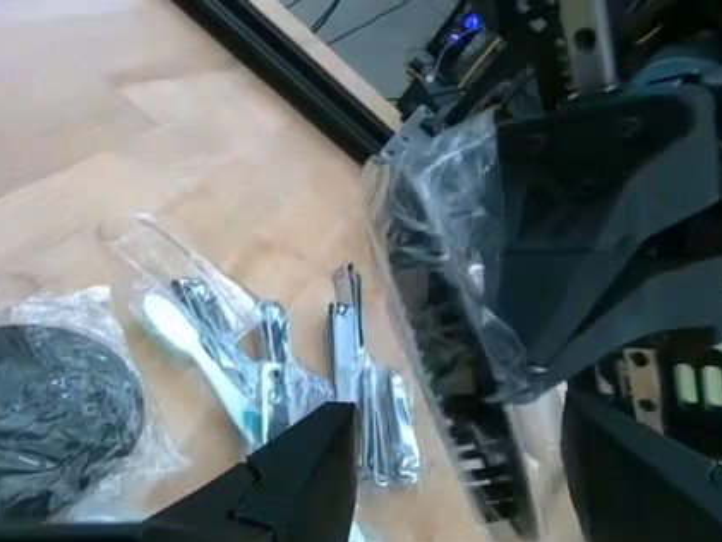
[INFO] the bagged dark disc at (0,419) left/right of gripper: left
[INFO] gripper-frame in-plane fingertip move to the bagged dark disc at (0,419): left: 6.1 inches, then down: 1.8 inches
